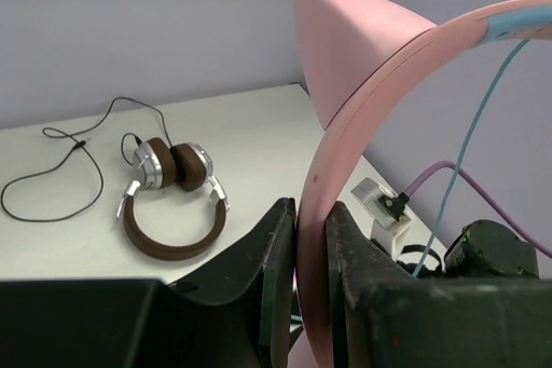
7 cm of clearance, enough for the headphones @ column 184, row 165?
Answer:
No
